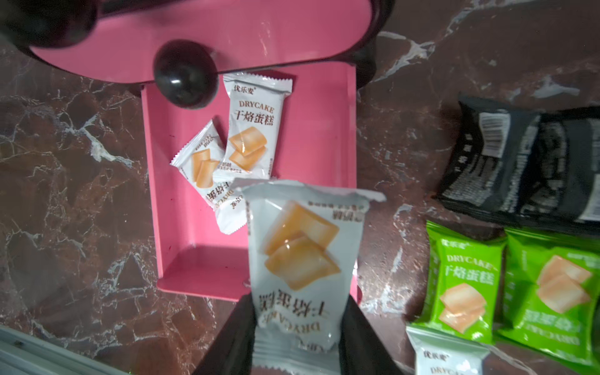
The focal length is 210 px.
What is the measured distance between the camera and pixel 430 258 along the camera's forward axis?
0.168 metres

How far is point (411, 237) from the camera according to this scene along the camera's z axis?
0.173 m

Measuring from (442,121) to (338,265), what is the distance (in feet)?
0.498

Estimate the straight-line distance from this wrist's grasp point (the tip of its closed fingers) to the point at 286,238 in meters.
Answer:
0.037

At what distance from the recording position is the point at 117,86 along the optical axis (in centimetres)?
24.2

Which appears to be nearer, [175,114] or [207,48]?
[207,48]

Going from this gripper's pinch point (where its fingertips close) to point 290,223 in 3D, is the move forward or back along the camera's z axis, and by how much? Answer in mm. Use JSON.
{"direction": "back", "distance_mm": 20}

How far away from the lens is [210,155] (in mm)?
183

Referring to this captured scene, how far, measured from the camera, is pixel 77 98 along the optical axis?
25.8cm

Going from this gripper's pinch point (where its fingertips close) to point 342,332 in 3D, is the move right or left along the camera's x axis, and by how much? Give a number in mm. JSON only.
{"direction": "right", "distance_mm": 18}

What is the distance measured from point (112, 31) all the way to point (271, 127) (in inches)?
3.89

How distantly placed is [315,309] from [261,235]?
3.4 cm

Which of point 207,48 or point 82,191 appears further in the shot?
point 82,191

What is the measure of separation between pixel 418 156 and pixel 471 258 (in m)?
0.078

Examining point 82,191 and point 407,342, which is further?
point 82,191

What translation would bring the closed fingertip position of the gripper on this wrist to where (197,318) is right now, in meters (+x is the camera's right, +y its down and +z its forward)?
(-0.107, 0.085, 0.134)

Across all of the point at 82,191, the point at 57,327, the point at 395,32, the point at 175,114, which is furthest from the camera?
the point at 57,327

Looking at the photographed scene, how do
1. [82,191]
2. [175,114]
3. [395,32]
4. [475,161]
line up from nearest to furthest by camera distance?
[475,161], [395,32], [175,114], [82,191]

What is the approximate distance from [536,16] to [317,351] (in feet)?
0.800

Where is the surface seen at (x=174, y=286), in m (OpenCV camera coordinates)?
(-0.103, 0.081, 0.180)

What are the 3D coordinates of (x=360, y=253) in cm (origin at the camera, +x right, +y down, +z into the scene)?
(5.7, 5.6, 18.4)

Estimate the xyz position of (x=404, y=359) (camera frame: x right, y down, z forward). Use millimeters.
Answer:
(94, 139, 179)

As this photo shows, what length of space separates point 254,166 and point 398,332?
0.587 ft

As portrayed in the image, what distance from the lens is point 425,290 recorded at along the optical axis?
17.2 centimetres

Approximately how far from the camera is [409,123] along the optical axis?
0.170 metres

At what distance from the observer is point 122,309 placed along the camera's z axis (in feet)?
0.837

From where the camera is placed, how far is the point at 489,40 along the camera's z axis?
0.508 feet
